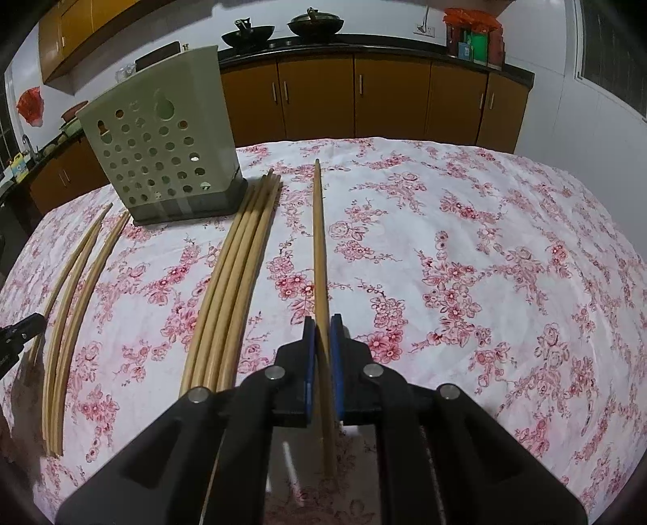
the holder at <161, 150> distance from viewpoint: 0.15 metres
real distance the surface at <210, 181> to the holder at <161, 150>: 0.05 metres
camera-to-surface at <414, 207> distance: 0.20 metres
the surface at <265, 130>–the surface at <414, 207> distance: 1.28 metres
